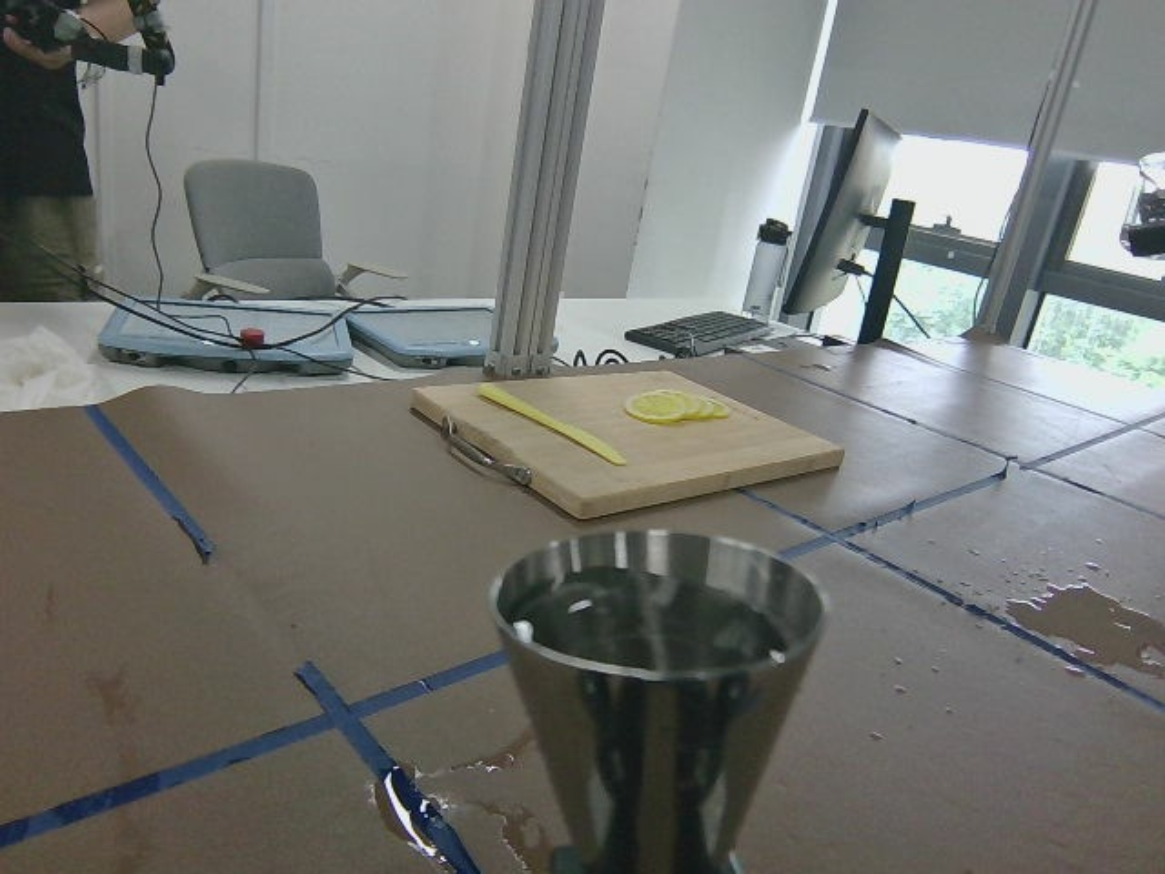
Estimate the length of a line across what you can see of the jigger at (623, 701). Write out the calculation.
Physical size ≈ 5.8 cm
Opposite edges: (521, 701), (792, 701)
Size in pixels = 792 - 521 = 271 px
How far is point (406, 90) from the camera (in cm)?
274.7
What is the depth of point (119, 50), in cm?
115.1
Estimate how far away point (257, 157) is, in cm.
250.2
